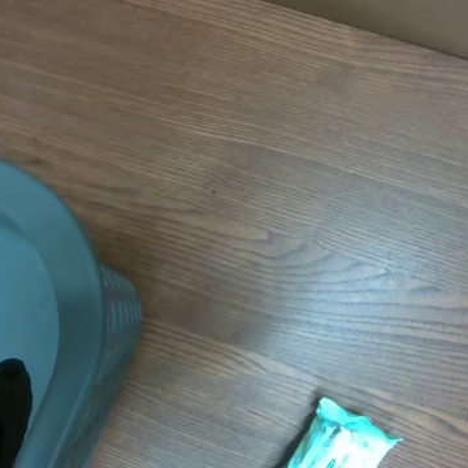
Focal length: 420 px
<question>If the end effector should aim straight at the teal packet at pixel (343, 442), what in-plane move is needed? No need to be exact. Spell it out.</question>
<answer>right by ninety millimetres, down by two hundred seventy millimetres</answer>
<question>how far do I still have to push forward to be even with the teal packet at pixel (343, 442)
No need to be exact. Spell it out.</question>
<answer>one hundred ninety-two millimetres</answer>
